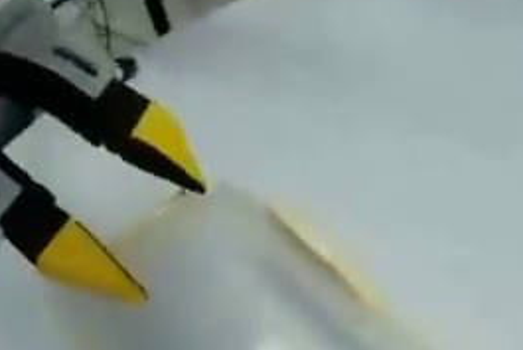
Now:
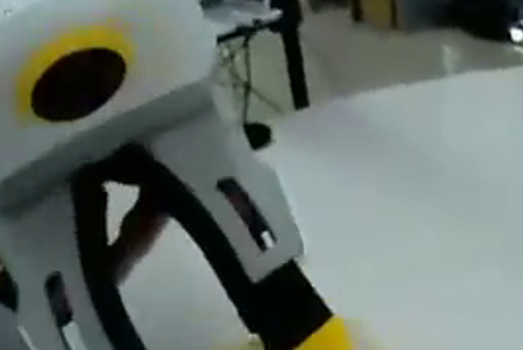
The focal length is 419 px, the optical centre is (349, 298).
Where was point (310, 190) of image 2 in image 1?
[182, 101]
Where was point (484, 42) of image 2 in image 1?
out of view
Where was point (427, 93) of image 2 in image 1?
out of view
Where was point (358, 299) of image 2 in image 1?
[240, 180]
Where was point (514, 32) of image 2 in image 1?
out of view
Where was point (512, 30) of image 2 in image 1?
out of view
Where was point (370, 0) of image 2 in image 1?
out of view
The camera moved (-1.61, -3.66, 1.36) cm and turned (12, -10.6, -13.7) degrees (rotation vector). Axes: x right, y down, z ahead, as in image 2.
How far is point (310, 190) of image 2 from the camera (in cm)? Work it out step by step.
Match in image 1: (182, 101)
Lens distortion: too large to triangulate
Estimated depth ≈ 42.9 cm
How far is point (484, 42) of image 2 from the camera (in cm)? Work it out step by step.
Match in image 1: out of view, so can't triangulate
Estimated depth ≈ 365.5 cm
